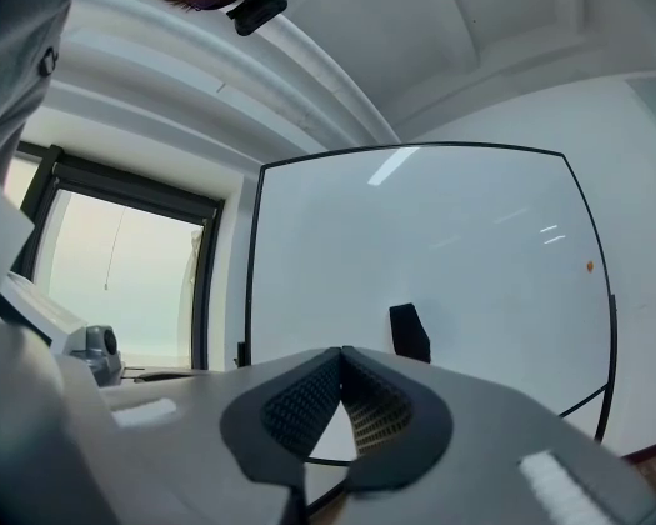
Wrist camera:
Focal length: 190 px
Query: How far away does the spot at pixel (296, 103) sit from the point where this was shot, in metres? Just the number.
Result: 0.627
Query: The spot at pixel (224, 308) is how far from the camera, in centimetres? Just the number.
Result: 63.0
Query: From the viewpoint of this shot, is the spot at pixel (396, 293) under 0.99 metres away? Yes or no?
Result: yes
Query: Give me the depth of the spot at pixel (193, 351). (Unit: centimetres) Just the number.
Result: 74.2
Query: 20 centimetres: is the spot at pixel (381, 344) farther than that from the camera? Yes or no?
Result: yes
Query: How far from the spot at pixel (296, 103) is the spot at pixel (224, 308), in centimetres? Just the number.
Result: 84.7
